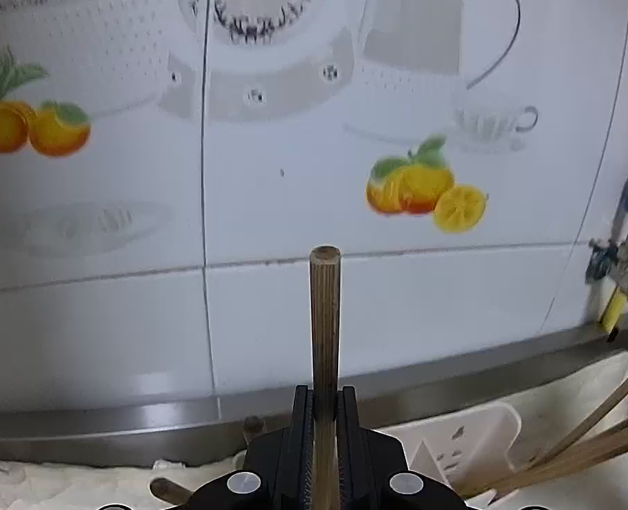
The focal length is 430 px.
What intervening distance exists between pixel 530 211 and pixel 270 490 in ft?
1.03

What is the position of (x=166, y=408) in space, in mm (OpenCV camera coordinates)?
(-109, 110, 283)

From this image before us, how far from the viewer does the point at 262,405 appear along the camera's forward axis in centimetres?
29.7

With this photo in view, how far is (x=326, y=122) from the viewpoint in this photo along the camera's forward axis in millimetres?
233

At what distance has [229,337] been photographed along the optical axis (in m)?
0.28

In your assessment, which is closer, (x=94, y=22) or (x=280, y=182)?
(x=94, y=22)

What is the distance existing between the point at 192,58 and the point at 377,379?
0.885 ft

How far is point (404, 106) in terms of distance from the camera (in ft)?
0.79

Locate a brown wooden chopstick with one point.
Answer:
(326, 323)

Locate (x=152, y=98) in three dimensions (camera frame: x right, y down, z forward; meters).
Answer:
(-0.082, -0.081, 0.197)

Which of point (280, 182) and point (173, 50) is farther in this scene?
point (280, 182)

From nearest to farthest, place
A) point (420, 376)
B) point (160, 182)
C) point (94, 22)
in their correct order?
point (94, 22) → point (160, 182) → point (420, 376)

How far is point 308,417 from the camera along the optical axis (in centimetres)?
10.2

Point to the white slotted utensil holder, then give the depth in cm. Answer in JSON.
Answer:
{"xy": [467, 440], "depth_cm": 27.9}

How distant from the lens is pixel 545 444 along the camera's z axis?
1.290 feet

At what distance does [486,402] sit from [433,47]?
0.32 meters

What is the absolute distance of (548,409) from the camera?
1.326ft

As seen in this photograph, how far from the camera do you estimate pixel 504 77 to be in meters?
0.25

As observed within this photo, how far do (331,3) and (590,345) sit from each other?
1.453ft
